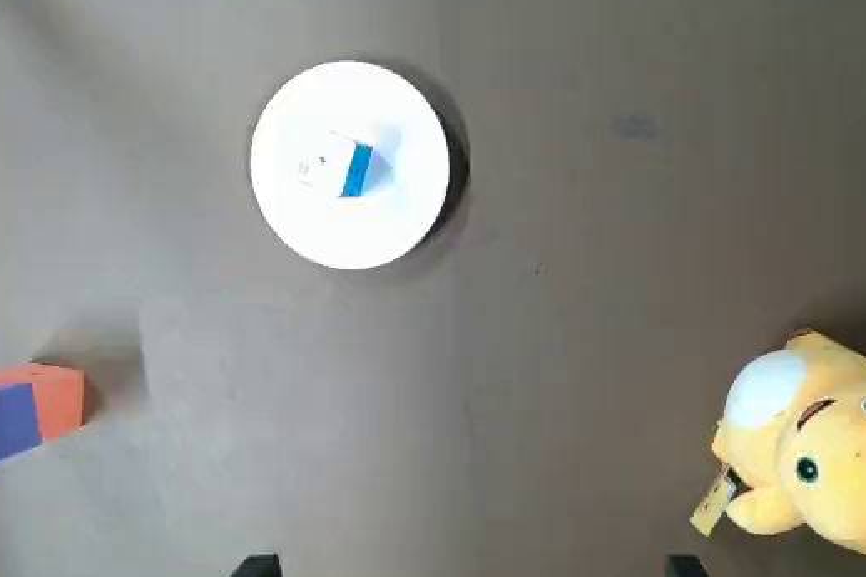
Input: Can you tell how far the orange foam block is from the camera?
Output: about 615 mm
Input: Please determine how far apart the white plate at pixel (363, 102) and the orange foam block at pixel (54, 383) are.
Output: about 400 mm
Input: I'm about to grab the white plate. How wide is it?
Output: about 182 mm
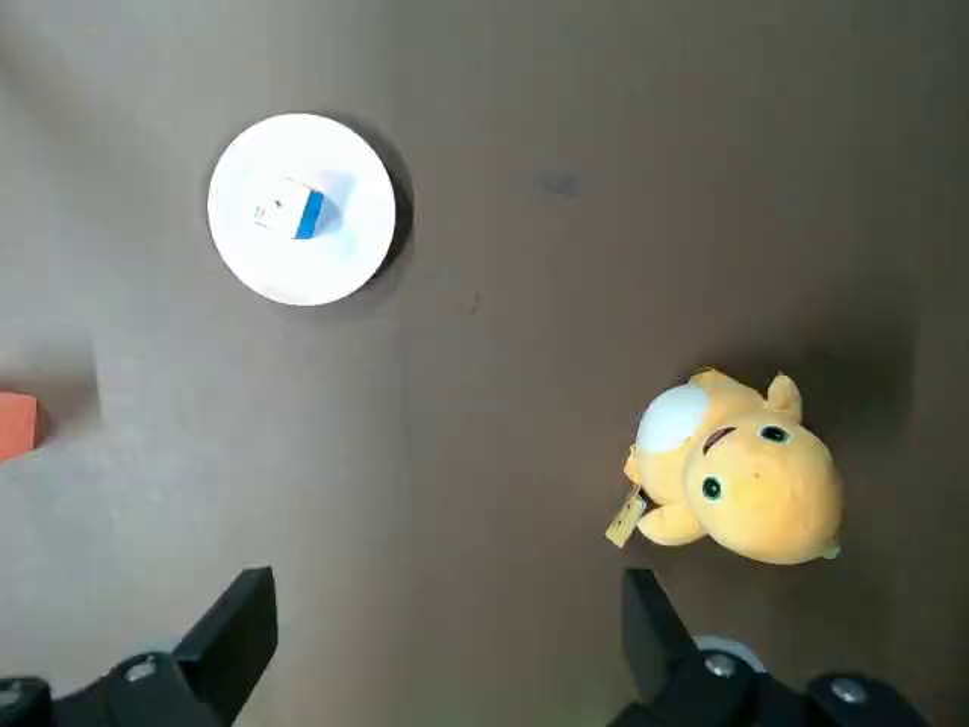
Input: Can you tell how far the white plate is from the camera?
Output: about 573 mm
Input: Please determine how far apart the white plate at pixel (311, 150) and the orange block at pixel (18, 408) are.
Output: about 398 mm
